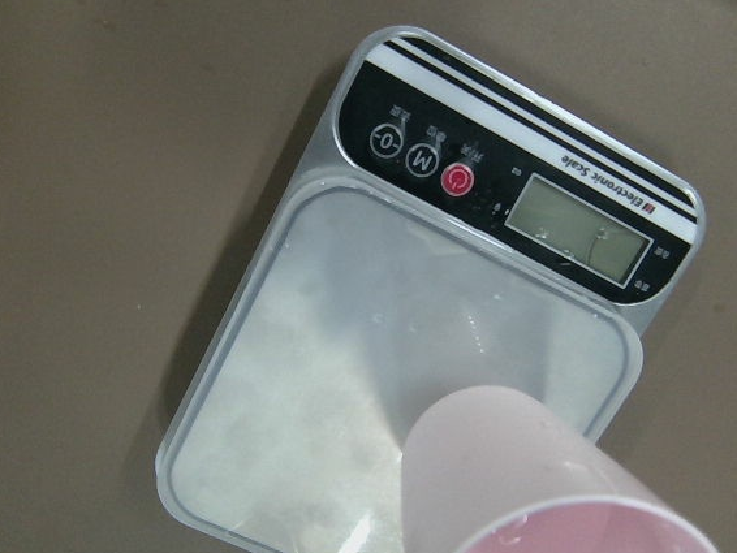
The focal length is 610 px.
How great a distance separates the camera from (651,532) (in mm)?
176

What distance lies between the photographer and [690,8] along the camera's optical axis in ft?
0.744

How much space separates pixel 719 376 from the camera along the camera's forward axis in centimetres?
26.8

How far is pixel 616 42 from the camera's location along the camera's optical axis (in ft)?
0.750

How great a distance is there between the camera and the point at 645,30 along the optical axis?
22.8cm

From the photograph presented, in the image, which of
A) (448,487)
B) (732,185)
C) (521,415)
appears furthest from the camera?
(732,185)

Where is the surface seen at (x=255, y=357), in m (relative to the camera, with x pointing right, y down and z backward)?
(-0.040, 0.029, -0.214)

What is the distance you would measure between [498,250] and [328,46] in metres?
0.098

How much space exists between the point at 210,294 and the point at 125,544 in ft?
0.416

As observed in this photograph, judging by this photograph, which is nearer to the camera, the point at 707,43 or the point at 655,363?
the point at 707,43

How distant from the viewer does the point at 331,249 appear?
20.6 cm

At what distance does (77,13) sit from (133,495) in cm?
19.9

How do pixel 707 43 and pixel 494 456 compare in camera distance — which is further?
pixel 707 43

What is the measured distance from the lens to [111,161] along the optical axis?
0.756ft

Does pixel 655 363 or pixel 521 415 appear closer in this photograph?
pixel 521 415

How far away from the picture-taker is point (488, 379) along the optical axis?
0.221 meters

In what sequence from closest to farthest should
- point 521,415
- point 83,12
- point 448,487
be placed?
point 448,487, point 521,415, point 83,12

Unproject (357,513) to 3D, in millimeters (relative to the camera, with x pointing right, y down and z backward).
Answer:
(-4, 91, -232)

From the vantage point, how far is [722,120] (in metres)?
0.238

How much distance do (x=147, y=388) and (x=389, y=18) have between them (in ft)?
0.582

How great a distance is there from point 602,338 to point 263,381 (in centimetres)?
12.3

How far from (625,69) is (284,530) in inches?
8.65

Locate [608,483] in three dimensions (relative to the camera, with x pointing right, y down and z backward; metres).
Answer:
(0.060, 0.052, -0.151)
